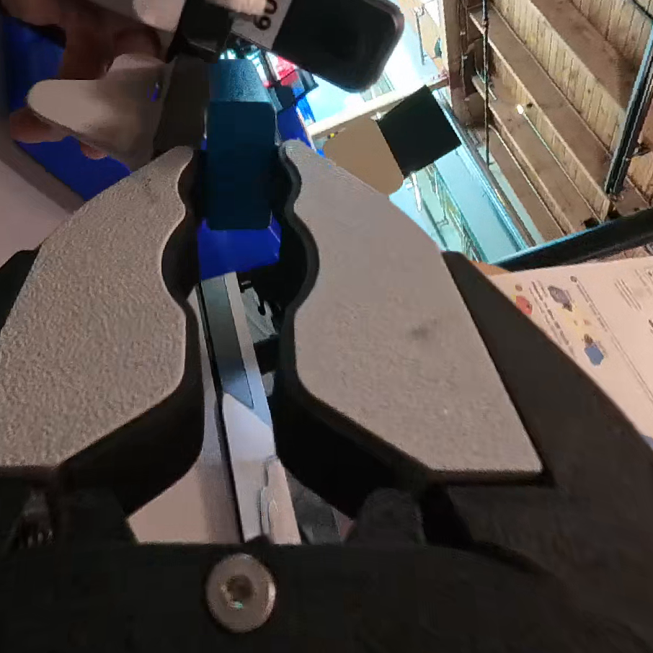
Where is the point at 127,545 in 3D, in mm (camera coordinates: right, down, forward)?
(-19, 19, 58)

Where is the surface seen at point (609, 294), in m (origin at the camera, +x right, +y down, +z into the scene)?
(0.258, -0.043, 0.602)

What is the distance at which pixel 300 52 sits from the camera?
256 mm

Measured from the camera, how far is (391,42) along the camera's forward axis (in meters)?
0.25

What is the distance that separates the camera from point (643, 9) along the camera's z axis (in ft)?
13.99

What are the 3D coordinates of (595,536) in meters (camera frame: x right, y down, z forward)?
(0.025, 0.019, 0.069)

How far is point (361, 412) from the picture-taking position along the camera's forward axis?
0.247ft

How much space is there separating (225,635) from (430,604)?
0.057 feet

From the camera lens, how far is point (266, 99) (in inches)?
4.70

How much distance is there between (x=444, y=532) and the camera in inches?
2.80

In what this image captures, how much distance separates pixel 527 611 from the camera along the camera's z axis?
0.06 m

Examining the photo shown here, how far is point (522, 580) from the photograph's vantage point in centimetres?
6.1

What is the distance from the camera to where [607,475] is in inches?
2.92
